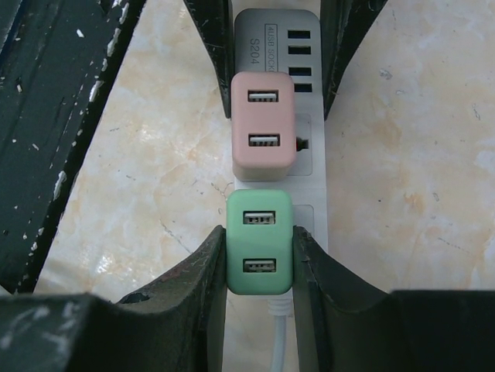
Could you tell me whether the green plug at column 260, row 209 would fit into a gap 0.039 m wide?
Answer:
yes
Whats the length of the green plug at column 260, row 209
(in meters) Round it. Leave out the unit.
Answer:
0.04
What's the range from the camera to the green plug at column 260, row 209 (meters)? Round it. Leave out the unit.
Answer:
0.13
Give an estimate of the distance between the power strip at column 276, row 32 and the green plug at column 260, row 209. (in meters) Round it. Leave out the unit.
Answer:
0.11
